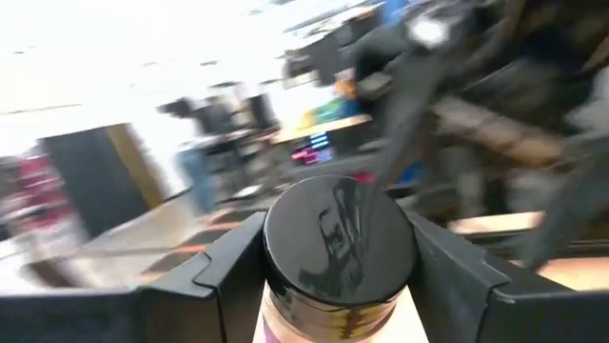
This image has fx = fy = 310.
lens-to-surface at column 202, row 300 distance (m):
0.05
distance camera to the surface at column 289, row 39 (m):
4.27
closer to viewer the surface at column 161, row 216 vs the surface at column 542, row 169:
surface at column 542, row 169
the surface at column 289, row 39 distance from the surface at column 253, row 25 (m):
0.54
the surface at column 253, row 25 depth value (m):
4.27
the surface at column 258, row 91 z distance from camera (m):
4.38
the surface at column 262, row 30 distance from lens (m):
4.28
